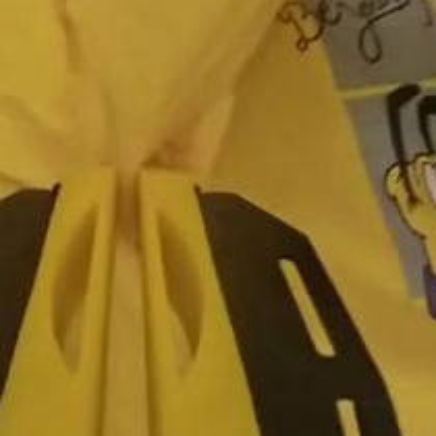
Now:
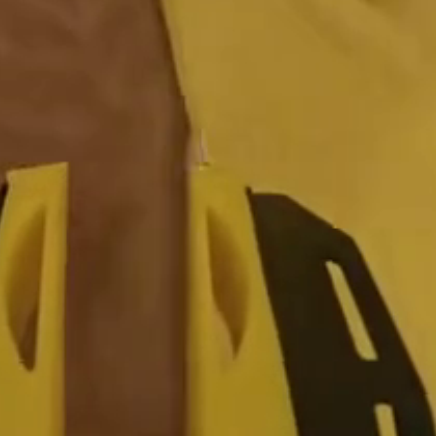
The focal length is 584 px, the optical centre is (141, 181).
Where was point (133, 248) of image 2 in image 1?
out of view
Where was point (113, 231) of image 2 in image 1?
out of view
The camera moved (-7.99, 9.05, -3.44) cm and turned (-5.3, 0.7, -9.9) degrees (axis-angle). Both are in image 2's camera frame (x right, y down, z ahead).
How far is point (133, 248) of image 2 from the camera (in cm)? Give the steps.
Match in image 1: out of view, so can't triangulate
Depth: about 21.7 cm
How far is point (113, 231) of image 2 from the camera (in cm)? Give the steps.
Match in image 1: out of view, so can't triangulate
Depth: about 21.7 cm
